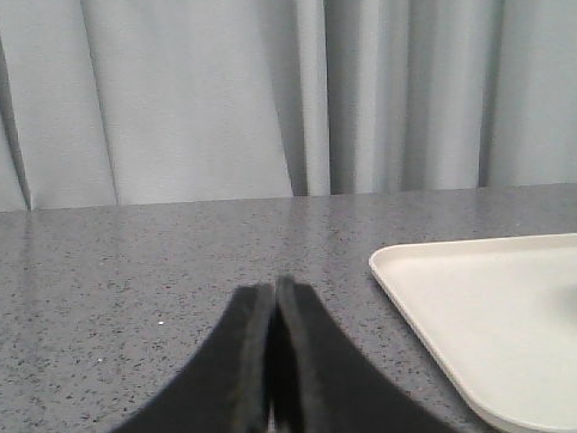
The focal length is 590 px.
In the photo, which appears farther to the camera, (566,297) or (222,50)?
(222,50)

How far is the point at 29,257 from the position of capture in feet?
1.594

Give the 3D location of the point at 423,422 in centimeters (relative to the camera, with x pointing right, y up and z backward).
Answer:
(1.5, -2.4, -7.0)

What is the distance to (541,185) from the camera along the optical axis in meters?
0.674

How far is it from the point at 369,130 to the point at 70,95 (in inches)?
12.55

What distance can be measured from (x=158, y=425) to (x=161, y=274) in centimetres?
38.9

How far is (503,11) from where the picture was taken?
2.153 feet

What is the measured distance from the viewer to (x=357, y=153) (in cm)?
67.0

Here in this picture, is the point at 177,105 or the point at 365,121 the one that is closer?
the point at 177,105

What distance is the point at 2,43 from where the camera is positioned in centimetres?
55.2

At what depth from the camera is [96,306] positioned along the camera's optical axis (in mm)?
398

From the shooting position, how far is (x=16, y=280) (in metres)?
0.441

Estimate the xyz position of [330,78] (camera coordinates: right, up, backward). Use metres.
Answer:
(0.048, 0.155, -0.651)

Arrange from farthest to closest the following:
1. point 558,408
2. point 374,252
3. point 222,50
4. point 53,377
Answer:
point 222,50 → point 374,252 → point 53,377 → point 558,408

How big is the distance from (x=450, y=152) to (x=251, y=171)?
0.743 feet

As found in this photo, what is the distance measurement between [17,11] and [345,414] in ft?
1.911

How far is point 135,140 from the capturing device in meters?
0.618

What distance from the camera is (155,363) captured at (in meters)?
0.331

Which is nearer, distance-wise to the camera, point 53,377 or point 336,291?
point 53,377

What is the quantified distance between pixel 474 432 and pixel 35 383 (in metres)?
0.220

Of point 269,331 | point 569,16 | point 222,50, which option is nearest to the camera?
point 269,331

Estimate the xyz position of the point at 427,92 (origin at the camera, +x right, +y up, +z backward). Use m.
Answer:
(0.158, 0.141, -0.666)

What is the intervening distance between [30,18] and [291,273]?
0.353 meters
